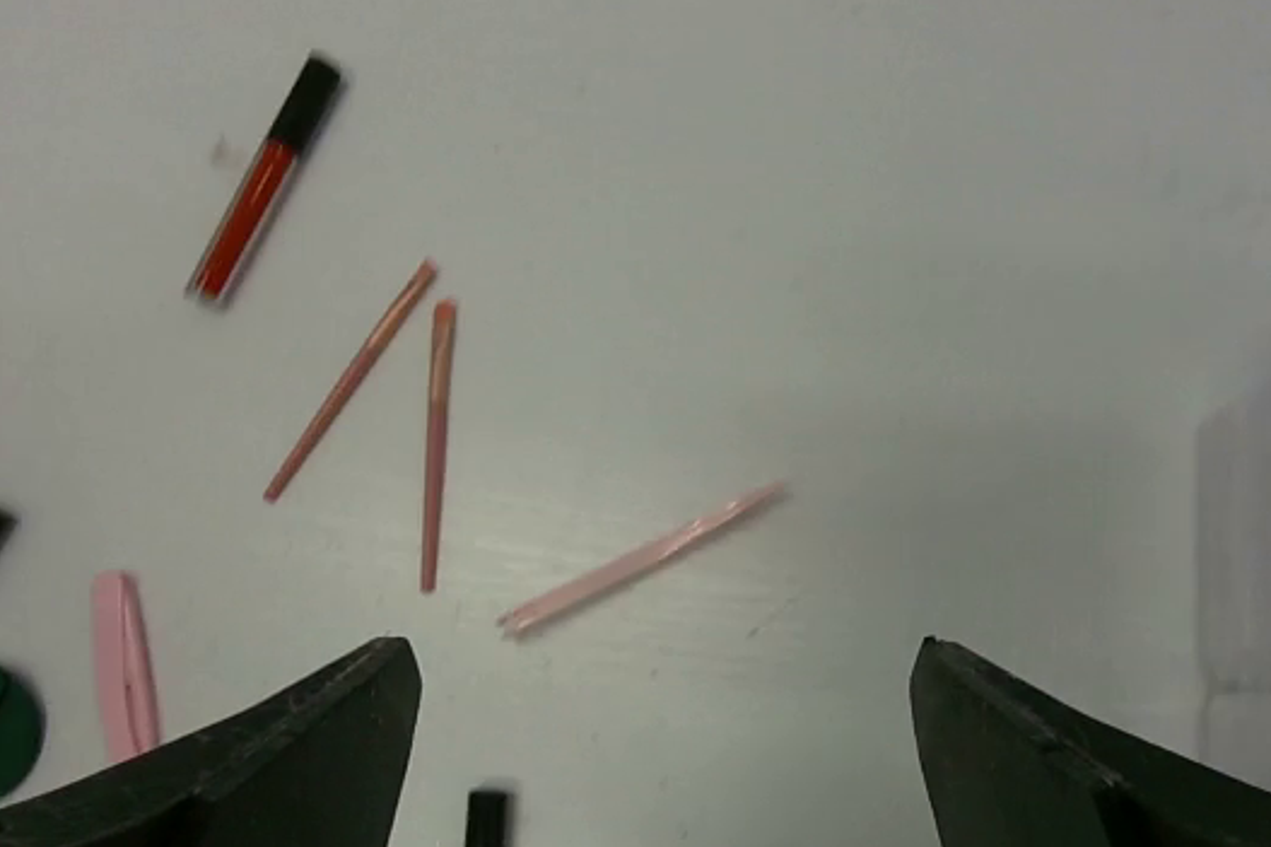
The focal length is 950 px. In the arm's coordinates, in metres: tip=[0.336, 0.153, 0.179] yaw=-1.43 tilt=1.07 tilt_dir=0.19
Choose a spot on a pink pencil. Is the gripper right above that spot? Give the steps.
Pink pencil: at (640, 558)
Where the gripper would land: (716, 697)
Offset right in the image ≈ -0.026 m
Offset up in the image ≈ 0.047 m
Image right, in the arm's axes = (cos(yaw), sin(yaw)) = (cos(-1.43), sin(-1.43)) = (0.140, -0.990)
Image up, in the arm's axes = (-sin(yaw), cos(yaw)) = (0.990, 0.140)
Move = offset right × image right + offset up × image up = -0.026 × (0.140, -0.990) + 0.047 × (0.990, 0.140) = (0.043, 0.032) m
New position = tip + move = (0.336, 0.153) + (0.043, 0.032) = (0.379, 0.185) m
Distance to move = √(0.043² + 0.032²) = 0.054 m
Lined up (within 0.02 m)? 0.054 ≥ 0.02, so no
